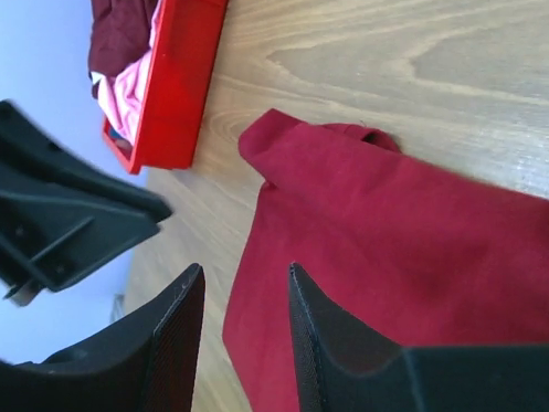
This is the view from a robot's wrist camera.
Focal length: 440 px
farther from viewpoint the spot at (481, 291) vs the spot at (499, 105): The spot at (499, 105)
the spot at (206, 24) distance from the spot at (9, 123): 0.32 m
the spot at (456, 129) camera distance: 0.22 m
farther item, the spot at (22, 281) vs the spot at (206, 24): The spot at (206, 24)
estimated depth of the spot at (9, 123): 0.24 m
the spot at (169, 231) camera distance: 0.61 m
range the spot at (456, 129) to the spot at (169, 231): 0.46 m
